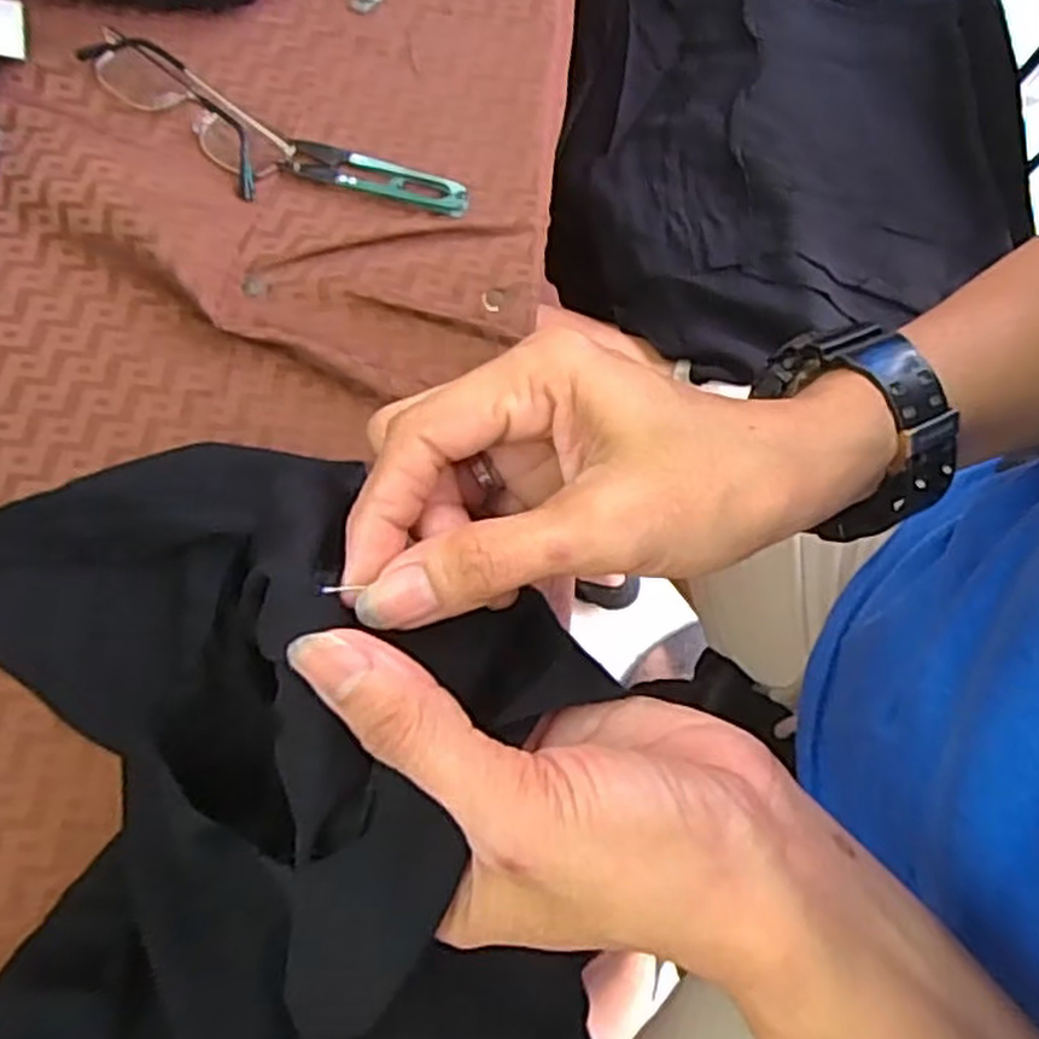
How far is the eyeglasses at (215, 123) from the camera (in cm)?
46.0
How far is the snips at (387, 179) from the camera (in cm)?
45.9
